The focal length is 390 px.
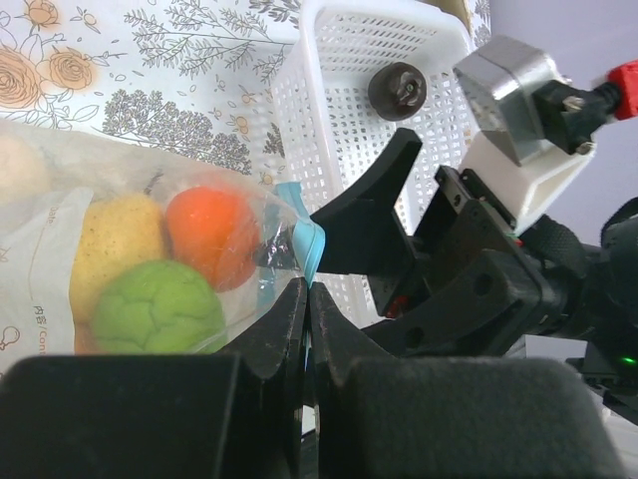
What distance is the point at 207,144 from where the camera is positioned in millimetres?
348

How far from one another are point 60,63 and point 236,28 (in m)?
0.161

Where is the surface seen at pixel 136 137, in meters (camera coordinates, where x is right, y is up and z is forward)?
(-0.139, 0.084, 0.308)

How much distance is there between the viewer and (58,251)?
0.741ft

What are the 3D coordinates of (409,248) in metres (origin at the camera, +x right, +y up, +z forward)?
(0.054, -0.003, 0.215)

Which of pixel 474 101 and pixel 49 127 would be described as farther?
pixel 49 127

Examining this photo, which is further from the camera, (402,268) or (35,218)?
(35,218)

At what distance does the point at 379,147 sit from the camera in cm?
49.2

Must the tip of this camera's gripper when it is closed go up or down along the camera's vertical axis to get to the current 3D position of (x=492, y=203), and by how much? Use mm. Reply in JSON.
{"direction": "up", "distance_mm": 36}

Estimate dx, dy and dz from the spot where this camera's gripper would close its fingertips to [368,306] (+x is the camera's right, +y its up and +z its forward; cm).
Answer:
(5.0, -3.6, 18.3)

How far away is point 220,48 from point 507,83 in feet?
0.963

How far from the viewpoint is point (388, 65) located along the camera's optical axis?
0.460 meters

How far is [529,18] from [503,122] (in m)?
0.746

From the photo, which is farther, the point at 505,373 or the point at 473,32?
the point at 473,32

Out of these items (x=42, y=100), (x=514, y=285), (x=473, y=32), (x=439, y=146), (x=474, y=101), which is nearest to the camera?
(x=514, y=285)

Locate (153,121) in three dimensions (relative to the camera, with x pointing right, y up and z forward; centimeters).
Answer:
(-12.9, 9.9, 31.7)

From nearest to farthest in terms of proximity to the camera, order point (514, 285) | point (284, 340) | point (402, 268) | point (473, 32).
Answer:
point (284, 340)
point (514, 285)
point (402, 268)
point (473, 32)

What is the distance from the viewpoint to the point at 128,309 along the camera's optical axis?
0.211 m

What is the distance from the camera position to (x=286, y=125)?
37.3cm

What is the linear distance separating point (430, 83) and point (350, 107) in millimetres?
106

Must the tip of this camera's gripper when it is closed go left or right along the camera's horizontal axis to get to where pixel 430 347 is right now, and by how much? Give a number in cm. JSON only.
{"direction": "right", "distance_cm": 4.5}

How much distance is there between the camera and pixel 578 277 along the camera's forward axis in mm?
184

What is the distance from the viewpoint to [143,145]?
31.2cm

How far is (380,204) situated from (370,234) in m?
0.022

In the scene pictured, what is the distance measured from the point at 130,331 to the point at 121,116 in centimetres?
18.1

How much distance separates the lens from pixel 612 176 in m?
0.638

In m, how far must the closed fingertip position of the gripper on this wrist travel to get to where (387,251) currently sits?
0.103
